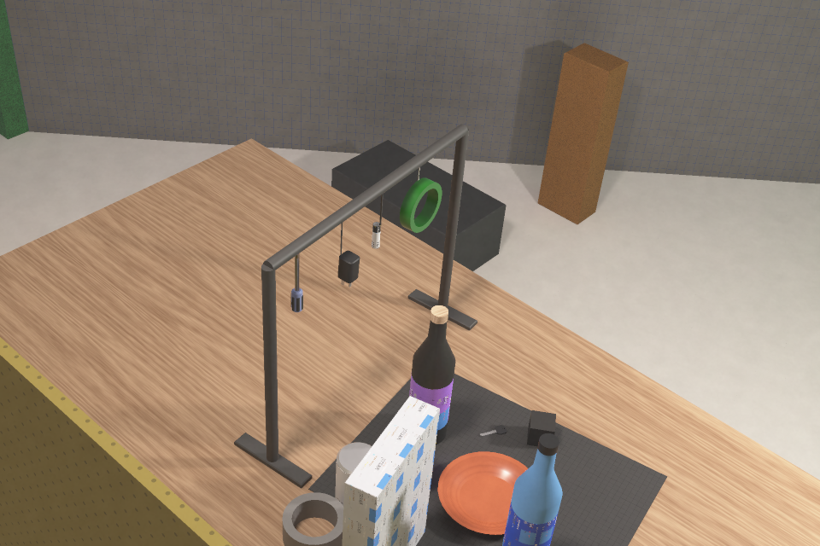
Of the point at (453, 196) and the screwdriver at pixel (296, 291), the more distant from the viewpoint is the point at (453, 196).
Between the cube at pixel (540, 426) and the bottle at pixel (535, 499), the one that lies farther from the camera is the cube.
Comparing the point at (541, 523) with the point at (327, 112), the nearer to the camera is the point at (541, 523).
Between the point at (586, 363) and the point at (303, 504), the lens is nearest to the point at (303, 504).
Seen from the camera, the point at (417, 537) lies at a depth of 176cm.
The point at (274, 406) and the bottle at pixel (535, 499) sit about 48cm from each other.
The range from the camera to the point at (274, 406) is 179cm.
The screwdriver at pixel (296, 291) lies at a distance from the cube at pixel (540, 426) of about 55cm.
